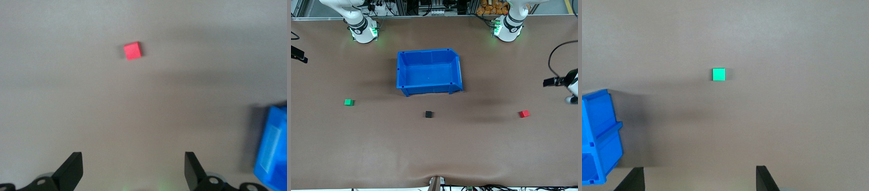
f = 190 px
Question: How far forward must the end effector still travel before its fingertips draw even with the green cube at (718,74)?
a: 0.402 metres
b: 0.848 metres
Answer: a

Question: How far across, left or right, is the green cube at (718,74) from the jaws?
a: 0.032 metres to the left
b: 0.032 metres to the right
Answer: b

